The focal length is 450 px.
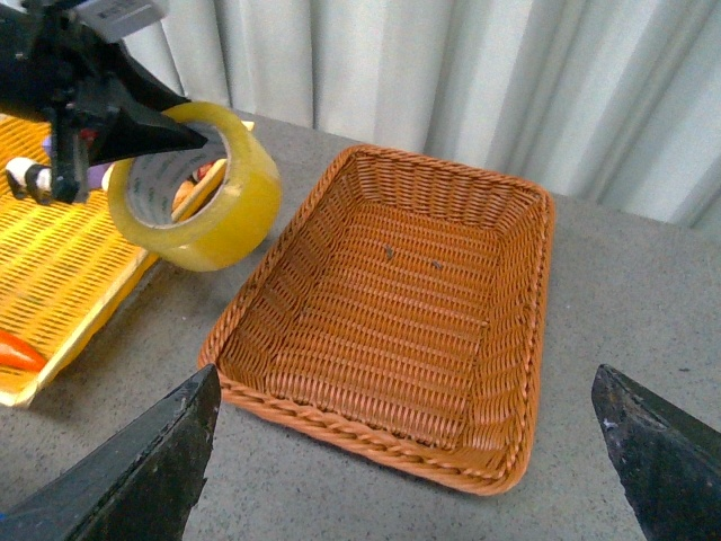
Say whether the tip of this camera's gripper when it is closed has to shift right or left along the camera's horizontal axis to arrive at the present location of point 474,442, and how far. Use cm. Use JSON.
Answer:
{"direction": "right", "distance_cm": 7.9}

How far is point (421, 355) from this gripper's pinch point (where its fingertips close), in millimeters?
307

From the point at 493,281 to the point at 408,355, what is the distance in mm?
136

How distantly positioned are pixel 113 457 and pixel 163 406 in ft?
0.045

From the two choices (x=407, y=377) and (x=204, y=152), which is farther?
(x=407, y=377)

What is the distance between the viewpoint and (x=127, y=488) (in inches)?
2.67

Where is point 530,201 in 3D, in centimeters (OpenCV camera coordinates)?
(18.6, -8.2, 49.3)

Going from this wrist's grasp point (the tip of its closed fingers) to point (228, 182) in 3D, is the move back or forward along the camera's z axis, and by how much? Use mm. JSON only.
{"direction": "forward", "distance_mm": 188}

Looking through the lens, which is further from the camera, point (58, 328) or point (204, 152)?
point (58, 328)

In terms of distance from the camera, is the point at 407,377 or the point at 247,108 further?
the point at 247,108

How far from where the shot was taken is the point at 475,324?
1.404 ft

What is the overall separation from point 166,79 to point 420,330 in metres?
0.597

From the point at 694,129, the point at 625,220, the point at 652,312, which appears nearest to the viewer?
the point at 652,312

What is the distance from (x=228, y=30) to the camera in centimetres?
63.6

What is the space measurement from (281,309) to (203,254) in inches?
4.80

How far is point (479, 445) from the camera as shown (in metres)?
0.334

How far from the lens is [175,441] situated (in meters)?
0.080

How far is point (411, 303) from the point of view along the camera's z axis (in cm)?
44.0

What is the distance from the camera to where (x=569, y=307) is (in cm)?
47.0

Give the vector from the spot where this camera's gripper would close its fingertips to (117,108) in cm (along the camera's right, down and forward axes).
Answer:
(-14.7, -11.8, 15.4)

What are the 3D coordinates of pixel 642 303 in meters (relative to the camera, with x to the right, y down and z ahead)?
(0.304, 0.030, 0.481)

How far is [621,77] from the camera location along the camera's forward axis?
19.59 inches

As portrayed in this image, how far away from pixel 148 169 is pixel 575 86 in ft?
1.604

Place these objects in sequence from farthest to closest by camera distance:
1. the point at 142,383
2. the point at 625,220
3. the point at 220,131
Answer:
the point at 625,220
the point at 142,383
the point at 220,131

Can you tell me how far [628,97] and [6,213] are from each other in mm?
735

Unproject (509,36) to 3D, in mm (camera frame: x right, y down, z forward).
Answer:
(169, -272, 506)

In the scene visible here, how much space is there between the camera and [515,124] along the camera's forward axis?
59.1 cm
